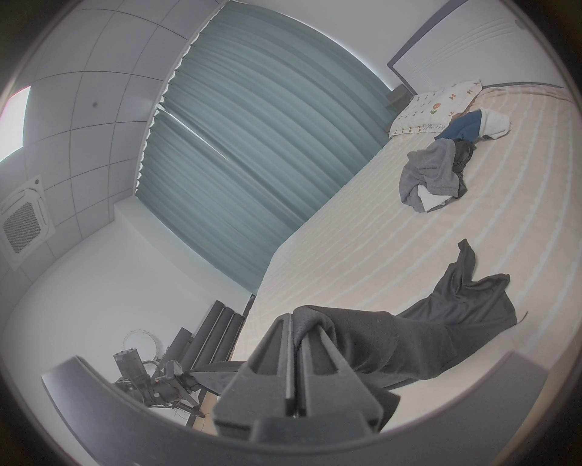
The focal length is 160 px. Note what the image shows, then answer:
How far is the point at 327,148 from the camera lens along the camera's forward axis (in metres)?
1.421

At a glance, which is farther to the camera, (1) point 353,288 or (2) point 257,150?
(2) point 257,150

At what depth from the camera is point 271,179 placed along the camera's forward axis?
5.496 feet

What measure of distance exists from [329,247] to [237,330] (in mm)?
2168

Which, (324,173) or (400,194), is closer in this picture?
(400,194)

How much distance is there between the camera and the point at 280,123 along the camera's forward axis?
53.99 inches

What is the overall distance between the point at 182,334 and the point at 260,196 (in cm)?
202.2

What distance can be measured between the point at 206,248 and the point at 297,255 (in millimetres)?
1939

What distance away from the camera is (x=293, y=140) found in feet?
4.718

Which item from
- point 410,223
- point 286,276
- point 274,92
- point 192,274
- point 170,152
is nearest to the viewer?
point 410,223

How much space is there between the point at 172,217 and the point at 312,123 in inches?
97.51

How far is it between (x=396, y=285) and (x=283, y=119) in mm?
1646

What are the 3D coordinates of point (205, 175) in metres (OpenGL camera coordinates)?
(-1.075, 0.725, -1.769)

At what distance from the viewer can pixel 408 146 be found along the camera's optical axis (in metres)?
0.702

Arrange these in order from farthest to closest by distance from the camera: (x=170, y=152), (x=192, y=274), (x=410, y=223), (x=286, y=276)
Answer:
(x=192, y=274) > (x=170, y=152) > (x=286, y=276) > (x=410, y=223)

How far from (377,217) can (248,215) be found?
162.9cm

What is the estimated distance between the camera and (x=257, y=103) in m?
1.291

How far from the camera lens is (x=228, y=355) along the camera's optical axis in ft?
5.612

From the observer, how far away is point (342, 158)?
1.445m

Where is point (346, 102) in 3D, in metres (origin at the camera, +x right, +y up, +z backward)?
(0.535, 1.242, -1.173)

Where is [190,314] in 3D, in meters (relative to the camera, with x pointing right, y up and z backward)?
(-1.544, -1.252, -2.017)

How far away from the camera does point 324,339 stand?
64 millimetres
